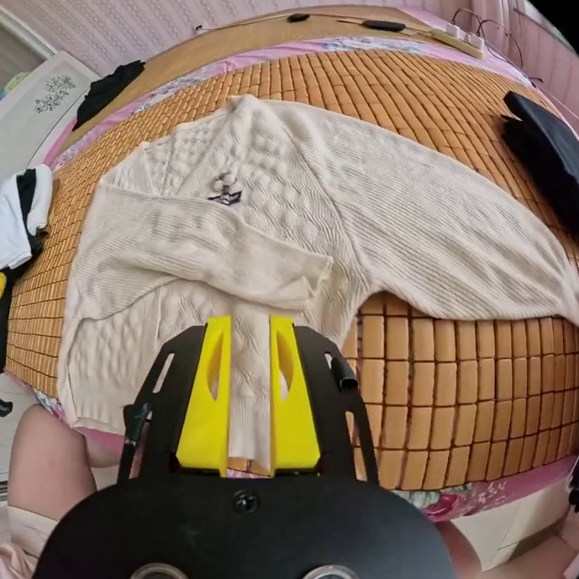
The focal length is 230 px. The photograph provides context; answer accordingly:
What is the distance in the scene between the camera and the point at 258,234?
27.0cm

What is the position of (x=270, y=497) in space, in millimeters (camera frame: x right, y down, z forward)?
(-2, 46, 40)

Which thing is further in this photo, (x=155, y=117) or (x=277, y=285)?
(x=155, y=117)

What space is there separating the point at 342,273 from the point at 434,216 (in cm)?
14.1

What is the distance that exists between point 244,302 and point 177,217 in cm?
19.1

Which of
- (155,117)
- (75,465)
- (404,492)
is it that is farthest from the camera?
(155,117)

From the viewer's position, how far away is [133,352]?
25.8cm

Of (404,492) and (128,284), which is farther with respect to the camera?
(128,284)

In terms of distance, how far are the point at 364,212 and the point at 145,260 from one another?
0.30 metres

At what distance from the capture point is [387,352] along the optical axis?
223 millimetres

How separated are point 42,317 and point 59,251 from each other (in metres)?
0.18

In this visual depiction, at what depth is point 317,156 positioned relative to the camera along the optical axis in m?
0.31

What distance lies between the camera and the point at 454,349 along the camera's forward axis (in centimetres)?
21.0

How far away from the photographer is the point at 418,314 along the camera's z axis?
22.9 centimetres

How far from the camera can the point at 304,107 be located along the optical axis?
0.36 metres

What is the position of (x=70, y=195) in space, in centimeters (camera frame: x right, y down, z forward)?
(-66.3, -32.5, 50.0)

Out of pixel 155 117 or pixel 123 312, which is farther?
pixel 155 117

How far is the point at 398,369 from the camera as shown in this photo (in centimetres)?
21.5

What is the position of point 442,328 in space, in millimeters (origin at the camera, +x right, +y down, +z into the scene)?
(160, 35, 219)

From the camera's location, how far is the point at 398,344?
0.731 feet

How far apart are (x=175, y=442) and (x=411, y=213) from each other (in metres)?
0.30

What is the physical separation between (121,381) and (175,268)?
0.17m

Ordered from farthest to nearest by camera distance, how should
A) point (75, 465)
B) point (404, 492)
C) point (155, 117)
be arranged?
point (155, 117), point (75, 465), point (404, 492)
